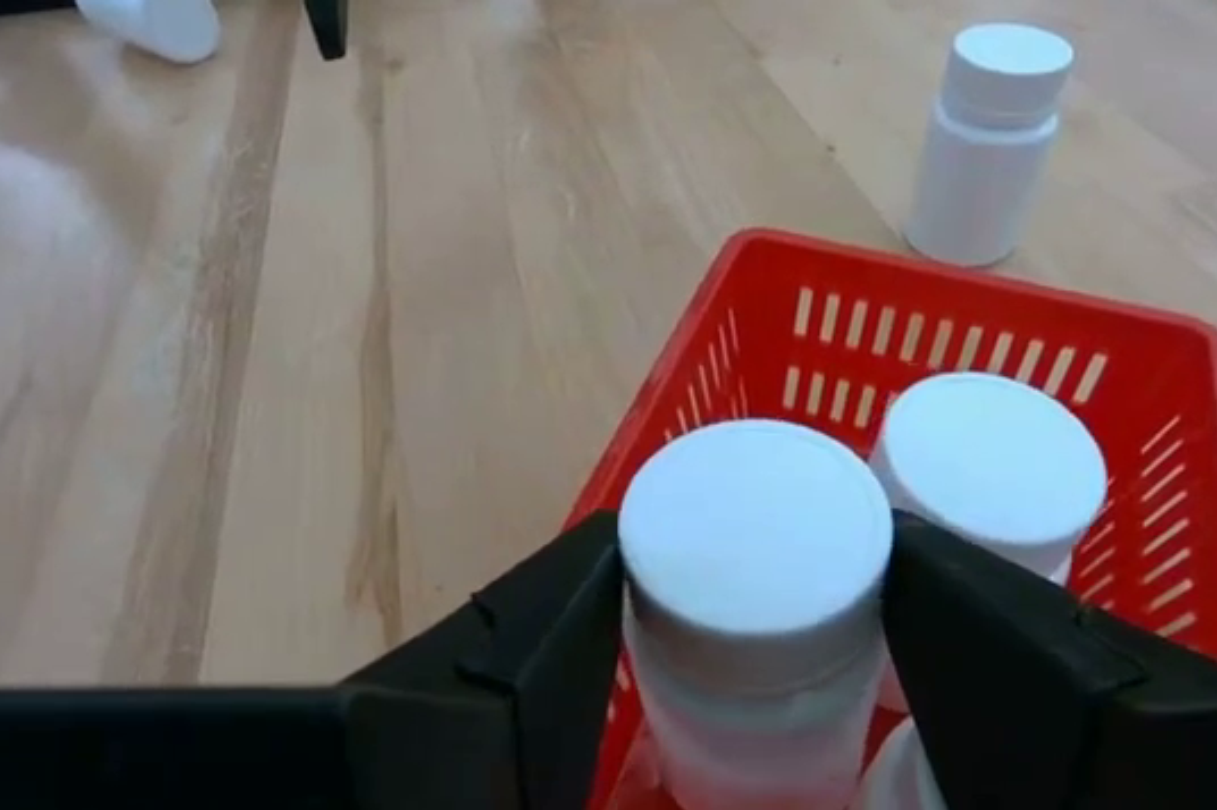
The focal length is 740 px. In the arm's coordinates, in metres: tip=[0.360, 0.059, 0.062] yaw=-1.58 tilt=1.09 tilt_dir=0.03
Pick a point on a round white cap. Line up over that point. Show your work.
Round white cap: pixel (754, 532)
Spot straight below the gripper: (746, 538)
Offset right in the image ≈ 0.000 m
Offset up in the image ≈ -0.008 m
Image right, in the arm's axes = (cos(yaw), sin(yaw)) = (cos(-1.58), sin(-1.58)) = (-0.009, -1.000)
Image up, in the arm's axes = (-sin(yaw), cos(yaw)) = (1.000, -0.009)
Move = offset right · image right + offset up · image up = 0.000 · (-0.009, -1.000) + (-0.008) · (1.000, -0.009) = (-0.008, 0.000) m
New position = tip + move = (0.360, 0.059) + (-0.008, 0.000) = (0.352, 0.059) m
Distance to move = √((-0.008)² + 0.000²) = 0.008 m
Lined up before moving (within 0.02 m)? 0.008 < 0.02, so yes
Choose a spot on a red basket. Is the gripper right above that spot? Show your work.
Red basket: pixel (795, 343)
Spot straight below the gripper: (746, 538)
Offset right in the image ≈ 0.019 m
Offset up in the image ≈ 0.089 m
Image right, in the arm's axes = (cos(yaw), sin(yaw)) = (cos(-1.58), sin(-1.58)) = (-0.009, -1.000)
Image up, in the arm's axes = (-sin(yaw), cos(yaw)) = (1.000, -0.009)
Move = offset right · image right + offset up · image up = 0.019 · (-0.009, -1.000) + 0.089 · (1.000, -0.009) = (0.089, -0.020) m
New position = tip + move = (0.360, 0.059) + (0.089, -0.020) = (0.449, 0.039) m
Distance to move = √(0.089² + (-0.020)²) = 0.091 m
Lined up (within 0.02 m)? 0.091 ≥ 0.02, so no
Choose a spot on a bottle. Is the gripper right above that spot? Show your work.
Bottle: pixel (993, 116)
Spot straight below the gripper: (746, 538)
Offset right in the image ≈ 0.086 m
Offset up in the image ≈ 0.158 m
Image right, in the arm's axes = (cos(yaw), sin(yaw)) = (cos(-1.58), sin(-1.58)) = (-0.009, -1.000)
Image up, in the arm's axes = (-sin(yaw), cos(yaw)) = (1.000, -0.009)
Move = offset right · image right + offset up · image up = 0.086 · (-0.009, -1.000) + 0.158 · (1.000, -0.009) = (0.157, -0.087) m
New position = tip + move = (0.360, 0.059) + (0.157, -0.087) = (0.517, -0.028) m
Distance to move = √(0.157² + (-0.087)²) = 0.179 m
Lined up (within 0.02 m)? 0.179 ≥ 0.02, so no
